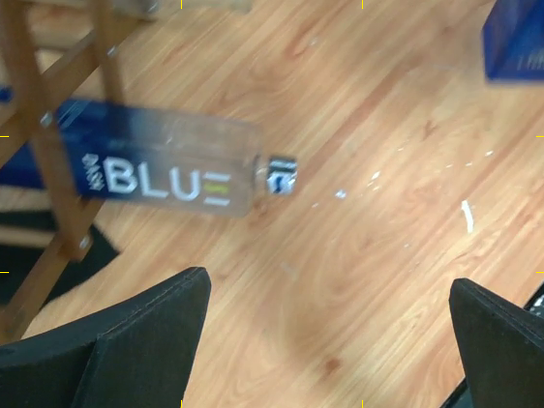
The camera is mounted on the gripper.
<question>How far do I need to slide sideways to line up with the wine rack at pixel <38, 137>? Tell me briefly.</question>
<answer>Approximately 17.5 cm to the left.</answer>
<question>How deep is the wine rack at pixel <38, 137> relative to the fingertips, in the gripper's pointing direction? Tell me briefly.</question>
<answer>Roughly 11.5 cm.</answer>
